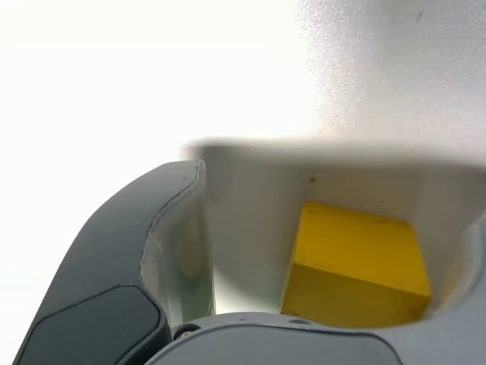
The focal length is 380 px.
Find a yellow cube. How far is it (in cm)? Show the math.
Location: (358, 267)
Edge pixels: (293, 257), (429, 285)
Size in the image = sqrt((429 - 293)**2 + (285 - 257)**2) = 139 px
Actual size ~ 4.2 cm
Distance = focal length * actual size / size in the image = 380 * 4.2 / 139 = 11.5 cm
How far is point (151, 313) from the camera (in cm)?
6.9
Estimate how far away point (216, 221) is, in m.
0.167
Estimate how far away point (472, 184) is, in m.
0.125
